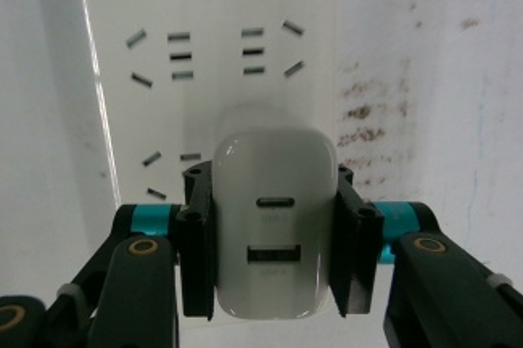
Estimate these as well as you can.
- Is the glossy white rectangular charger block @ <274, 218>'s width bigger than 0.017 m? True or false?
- true
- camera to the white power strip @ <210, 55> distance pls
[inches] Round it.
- 5 in
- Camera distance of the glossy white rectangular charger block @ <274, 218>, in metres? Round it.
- 0.09 m
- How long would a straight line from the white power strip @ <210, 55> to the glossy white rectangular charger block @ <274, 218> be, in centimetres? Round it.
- 6 cm
